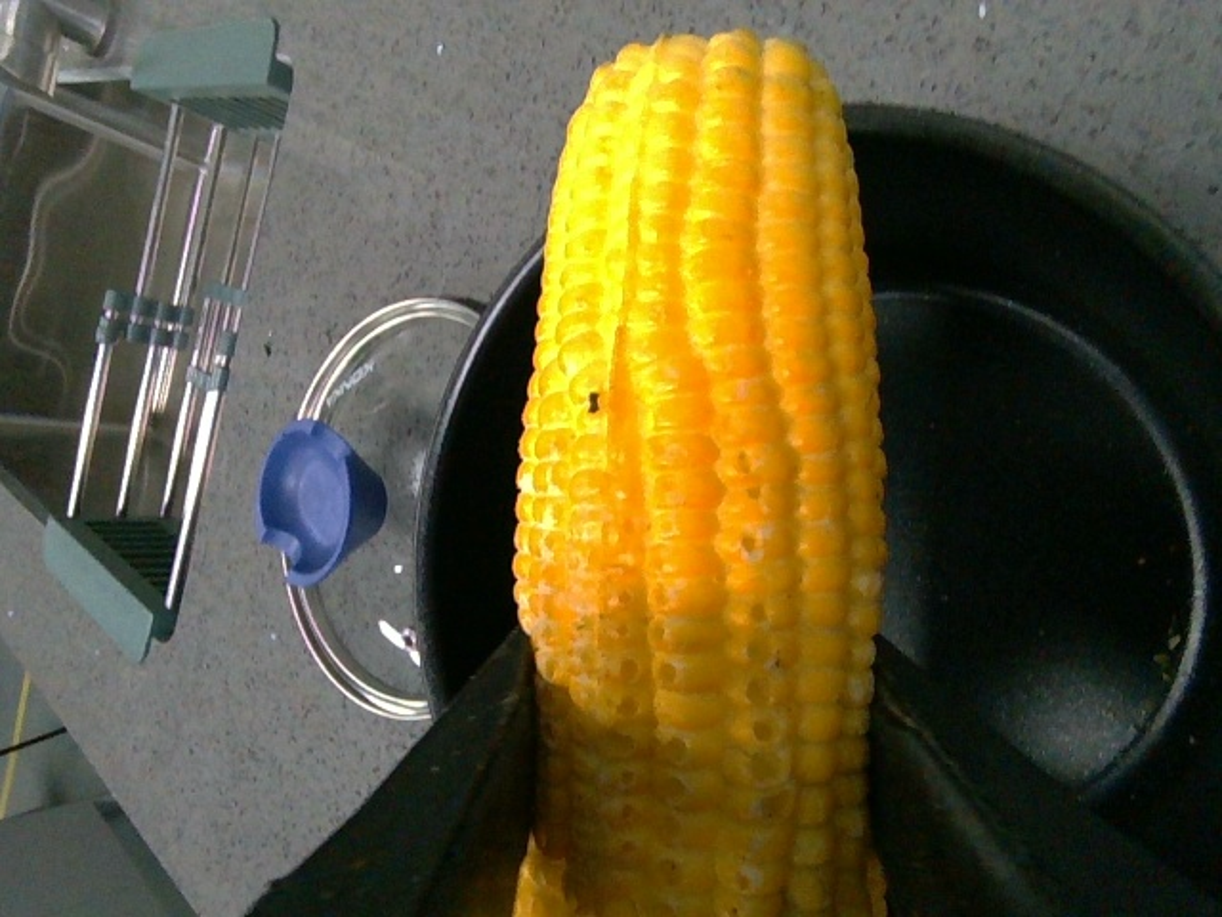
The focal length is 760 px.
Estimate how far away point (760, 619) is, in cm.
7.9
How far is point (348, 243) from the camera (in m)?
0.356
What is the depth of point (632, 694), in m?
0.080
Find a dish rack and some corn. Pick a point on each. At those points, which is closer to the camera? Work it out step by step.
Dish rack: at (222, 77), depth: about 44.4 cm
Corn: at (697, 562), depth: about 8.0 cm
Compare the depths: 8.0 < 44.4
Answer: corn
